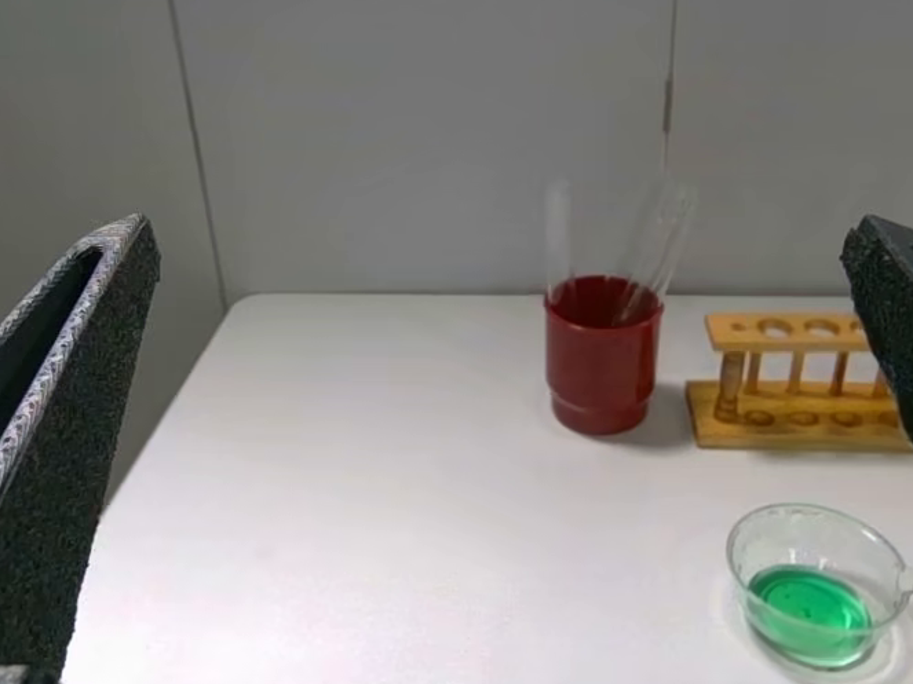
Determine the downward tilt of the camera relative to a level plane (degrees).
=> 33 deg
